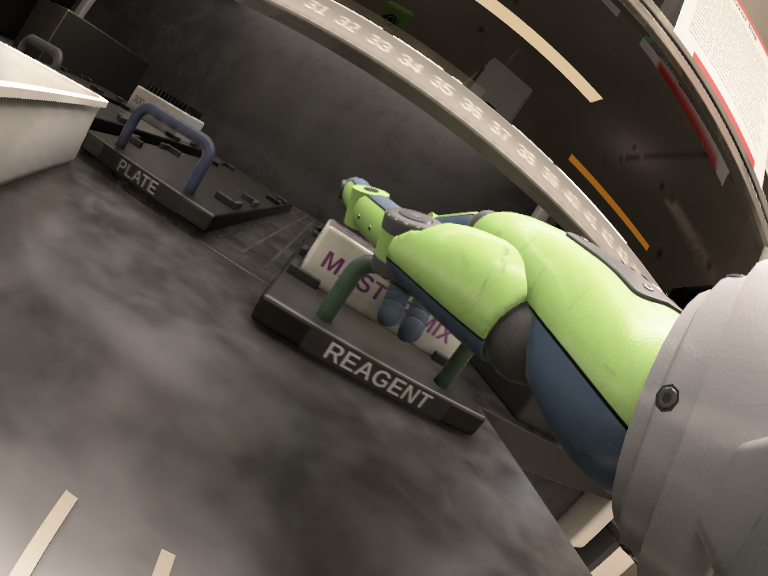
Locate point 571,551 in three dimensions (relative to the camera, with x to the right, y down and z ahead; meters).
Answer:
(0.096, 0.134, 0.129)

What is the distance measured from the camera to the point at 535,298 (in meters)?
0.074

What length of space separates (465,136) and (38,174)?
0.272m

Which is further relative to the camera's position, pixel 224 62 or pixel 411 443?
pixel 224 62

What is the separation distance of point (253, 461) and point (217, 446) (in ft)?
0.037

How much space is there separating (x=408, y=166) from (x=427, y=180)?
6.7cm

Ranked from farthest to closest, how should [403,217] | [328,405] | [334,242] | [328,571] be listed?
[334,242] > [328,405] > [403,217] > [328,571]

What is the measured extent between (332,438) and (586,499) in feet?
1.649

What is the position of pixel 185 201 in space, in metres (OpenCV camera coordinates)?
(-0.143, -0.062, 0.225)

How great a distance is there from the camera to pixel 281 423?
0.375ft

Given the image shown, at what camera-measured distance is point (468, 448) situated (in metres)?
0.189

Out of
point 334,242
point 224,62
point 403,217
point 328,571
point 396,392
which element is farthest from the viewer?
point 224,62

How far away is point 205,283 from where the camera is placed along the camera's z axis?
172 mm

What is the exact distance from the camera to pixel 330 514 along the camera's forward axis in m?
0.087

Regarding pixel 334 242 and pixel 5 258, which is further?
pixel 334 242

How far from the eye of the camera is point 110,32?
70.3 cm

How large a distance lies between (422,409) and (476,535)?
8.4 cm

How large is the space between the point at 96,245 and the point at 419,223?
142 mm

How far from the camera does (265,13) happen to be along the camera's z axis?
7.47 inches

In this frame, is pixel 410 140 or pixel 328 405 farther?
pixel 410 140

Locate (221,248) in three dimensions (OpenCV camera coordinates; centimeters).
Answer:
(-11.7, -2.8, 23.9)

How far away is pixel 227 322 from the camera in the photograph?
15.3cm

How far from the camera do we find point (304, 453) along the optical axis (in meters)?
0.107
